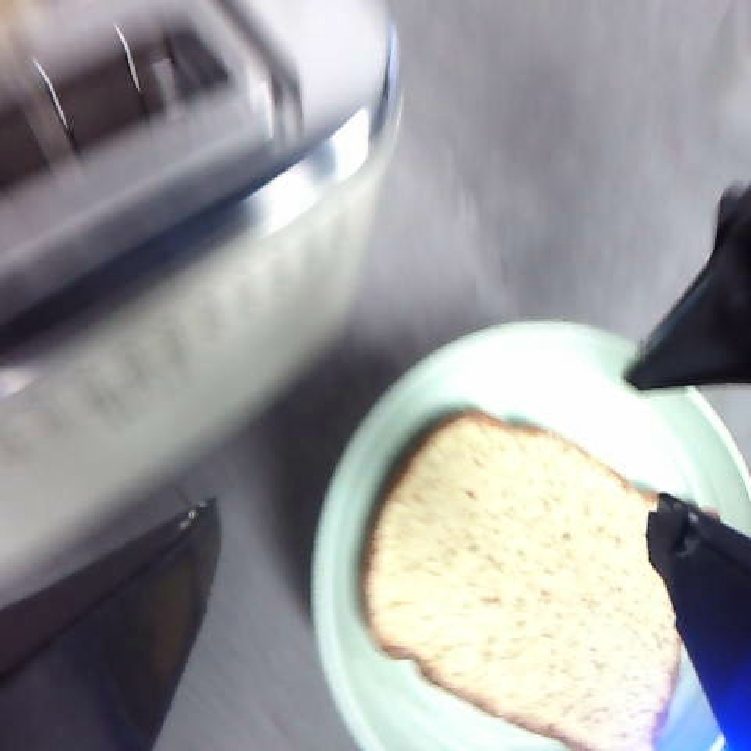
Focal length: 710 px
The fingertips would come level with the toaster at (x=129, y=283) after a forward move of 8 cm.
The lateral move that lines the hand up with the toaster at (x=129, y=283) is 9 cm left.
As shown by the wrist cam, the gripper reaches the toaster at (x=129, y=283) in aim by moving up.
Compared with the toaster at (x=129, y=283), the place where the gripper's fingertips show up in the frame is lower.
